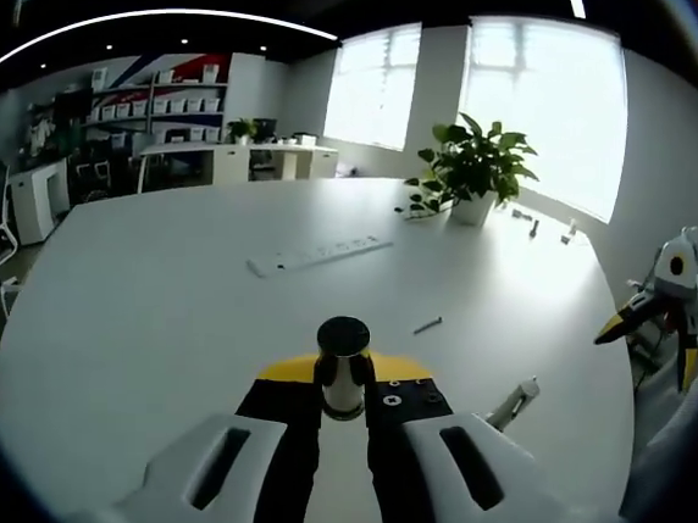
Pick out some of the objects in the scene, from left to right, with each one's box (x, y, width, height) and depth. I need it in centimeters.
- white storage bin: [132, 100, 16, 16]; 323.0 cm
- white desk: [137, 143, 201, 51]; 252.3 cm
- white storage bin: [153, 99, 15, 16]; 346.4 cm
- white storage bin: [170, 99, 17, 14]; 364.7 cm
- white storage bin: [187, 98, 16, 14]; 382.6 cm
- white storage bin: [203, 63, 17, 20]; 369.6 cm
- white storage bin: [204, 99, 16, 13]; 402.7 cm
- green potted plant: [227, 118, 30, 27]; 286.3 cm
- white power strip: [246, 235, 147, 43]; 40.3 cm
- green potted plant: [405, 112, 133, 114]; 68.9 cm

